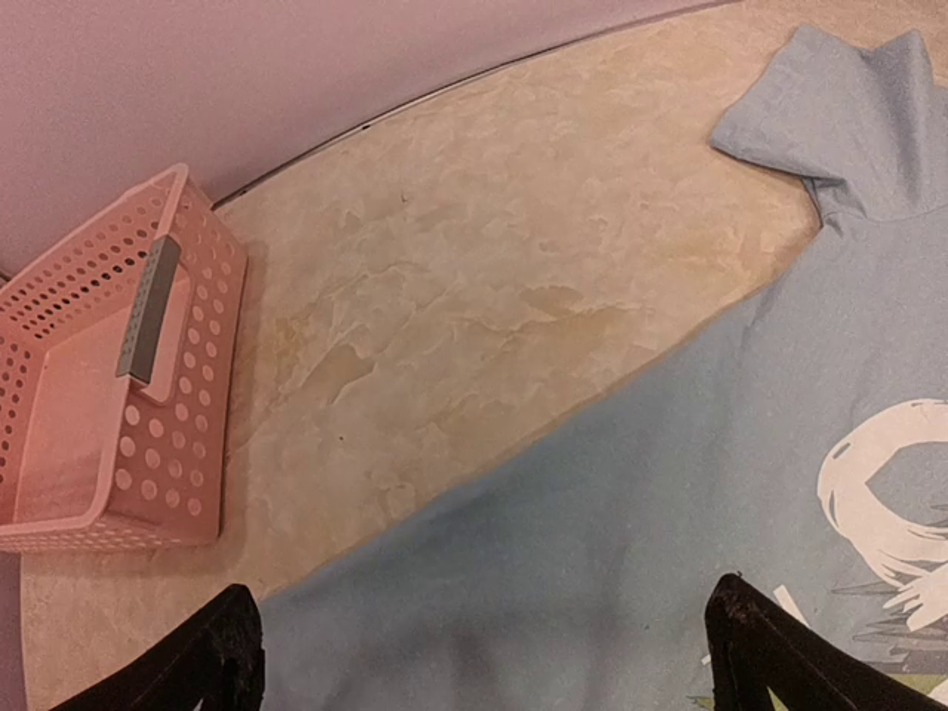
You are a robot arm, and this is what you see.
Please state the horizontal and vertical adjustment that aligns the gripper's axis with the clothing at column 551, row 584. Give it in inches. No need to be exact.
The in-plane displacement from the gripper axis to the clothing at column 551, row 584 amounts to 1 in right and 3 in down.
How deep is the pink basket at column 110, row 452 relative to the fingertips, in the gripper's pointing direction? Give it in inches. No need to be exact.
About 3 in.
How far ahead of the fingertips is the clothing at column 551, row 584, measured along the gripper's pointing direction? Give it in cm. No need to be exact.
6 cm.
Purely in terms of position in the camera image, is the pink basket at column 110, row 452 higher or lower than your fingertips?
The pink basket at column 110, row 452 is higher in the camera image.
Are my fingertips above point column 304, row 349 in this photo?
No.
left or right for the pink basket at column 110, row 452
Left, judging by the image.
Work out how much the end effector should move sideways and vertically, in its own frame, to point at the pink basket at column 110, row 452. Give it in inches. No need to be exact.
Move the gripper 6 in left and 1 in down.
